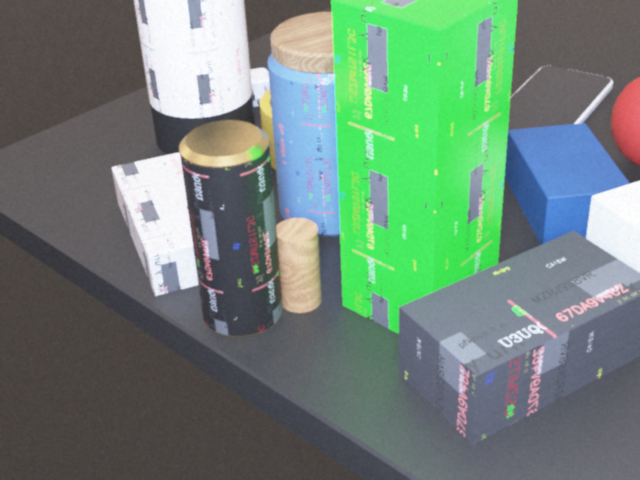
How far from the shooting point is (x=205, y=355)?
2.074ft

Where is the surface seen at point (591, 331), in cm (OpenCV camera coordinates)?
(15.4, 5.2, 55.2)

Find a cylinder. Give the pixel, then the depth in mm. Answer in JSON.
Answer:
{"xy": [299, 264], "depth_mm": 624}

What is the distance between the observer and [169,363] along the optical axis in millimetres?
2028

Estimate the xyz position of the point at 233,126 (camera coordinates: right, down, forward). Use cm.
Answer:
(-5.2, -6.8, 58.2)

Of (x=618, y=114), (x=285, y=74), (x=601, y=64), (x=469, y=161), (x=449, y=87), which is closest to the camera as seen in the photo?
(x=449, y=87)

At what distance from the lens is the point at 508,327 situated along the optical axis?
0.54 m

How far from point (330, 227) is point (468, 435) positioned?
217 mm

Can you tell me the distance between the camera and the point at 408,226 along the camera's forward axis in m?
0.57

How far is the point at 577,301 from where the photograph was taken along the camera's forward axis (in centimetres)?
55.9

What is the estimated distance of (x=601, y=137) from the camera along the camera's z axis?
826 mm

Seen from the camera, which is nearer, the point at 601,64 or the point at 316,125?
the point at 316,125

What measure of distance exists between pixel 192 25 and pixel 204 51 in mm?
24

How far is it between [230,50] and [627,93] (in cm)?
31.4

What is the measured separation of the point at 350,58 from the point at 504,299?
0.16 m

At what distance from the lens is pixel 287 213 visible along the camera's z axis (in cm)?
72.2

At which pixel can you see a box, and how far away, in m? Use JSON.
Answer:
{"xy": [558, 176], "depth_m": 0.694}

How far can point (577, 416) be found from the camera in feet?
1.83

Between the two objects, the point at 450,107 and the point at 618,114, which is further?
the point at 618,114
